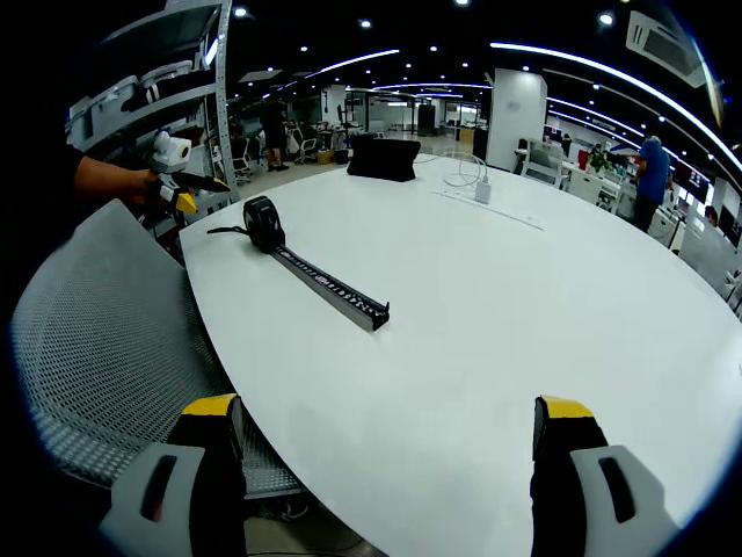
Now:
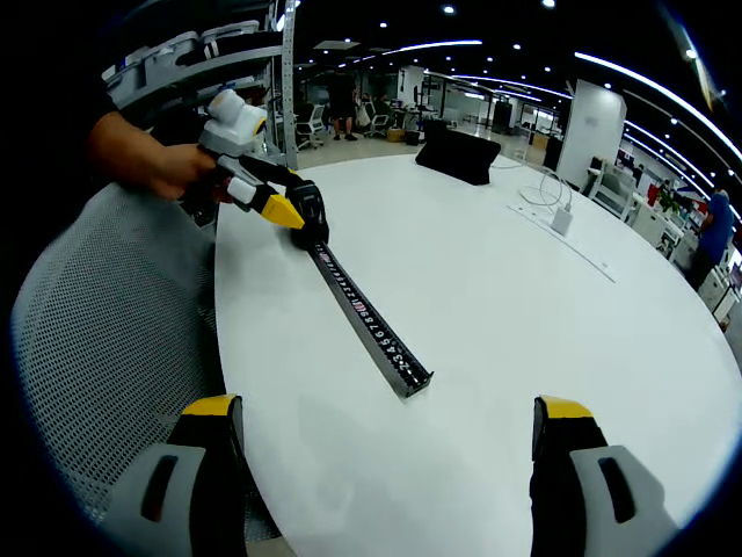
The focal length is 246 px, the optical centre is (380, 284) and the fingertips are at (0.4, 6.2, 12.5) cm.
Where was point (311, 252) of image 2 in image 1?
[273, 254]
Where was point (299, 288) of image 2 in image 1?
[270, 281]
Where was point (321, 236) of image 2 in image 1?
[279, 239]
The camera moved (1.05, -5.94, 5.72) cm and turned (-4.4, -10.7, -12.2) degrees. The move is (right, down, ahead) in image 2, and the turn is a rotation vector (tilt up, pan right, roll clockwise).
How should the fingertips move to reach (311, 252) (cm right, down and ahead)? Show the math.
Same point in image 1: (273, 254)
Lens distortion: too large to triangulate
Estimated depth: about 32.2 cm
Right of the camera: about -9.4 cm
Down from the camera: about -4.3 cm
From the fingertips = (right, down, depth) - fingertips = (-9.4, -4.3, 32.2) - (0.4, 6.2, 12.5) = (-9.8, -10.5, 19.7) cm
Between the fingers? no
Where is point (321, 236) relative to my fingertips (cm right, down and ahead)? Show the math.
Same point in image 1: (279, 239)
Lens distortion: too large to triangulate
Estimated depth: about 33.0 cm
Right of the camera: about -8.1 cm
Down from the camera: about -6.7 cm
From the fingertips = (right, down, depth) - fingertips = (-8.1, -6.7, 33.0) - (0.4, 6.2, 12.5) = (-8.5, -12.9, 20.5) cm
Between the fingers? no
